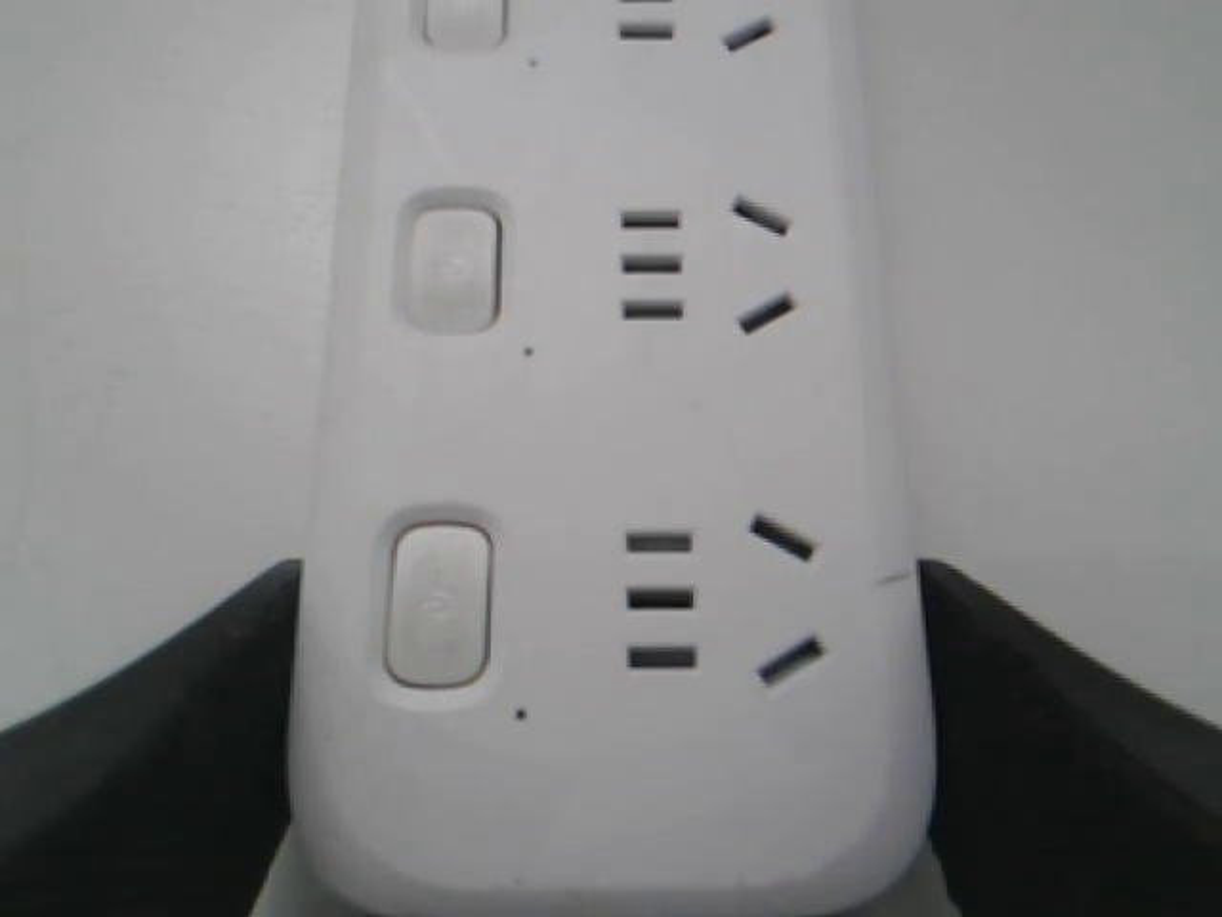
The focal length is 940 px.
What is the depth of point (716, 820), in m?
0.099
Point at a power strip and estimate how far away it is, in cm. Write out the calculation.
Location: (611, 575)
Edge pixels: (317, 458), (900, 458)
Apparent size = 900 - 317 = 583 px
Actual size ≈ 7.2 cm
Depth = focal length × actual size / apparent size = 940 × 7.2 / 583 = 11.6 cm
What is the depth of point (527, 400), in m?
0.116
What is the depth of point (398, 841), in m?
0.098
